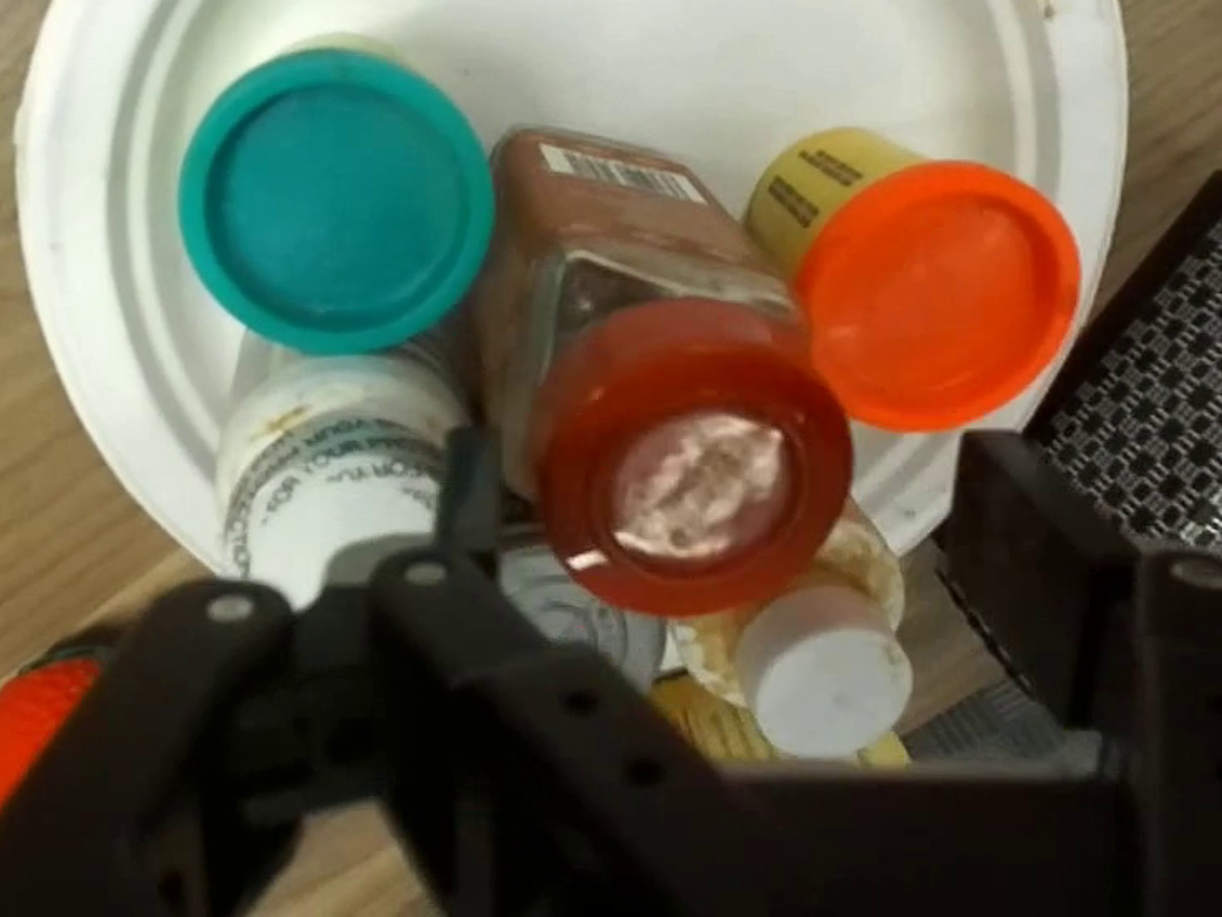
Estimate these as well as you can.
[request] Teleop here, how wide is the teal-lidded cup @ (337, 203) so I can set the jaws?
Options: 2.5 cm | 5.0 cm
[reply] 5.0 cm
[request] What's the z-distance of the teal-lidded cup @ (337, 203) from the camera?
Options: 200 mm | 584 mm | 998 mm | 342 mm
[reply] 200 mm
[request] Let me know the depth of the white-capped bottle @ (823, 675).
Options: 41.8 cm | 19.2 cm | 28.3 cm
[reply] 19.2 cm
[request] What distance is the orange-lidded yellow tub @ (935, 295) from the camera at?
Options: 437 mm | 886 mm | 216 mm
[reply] 216 mm
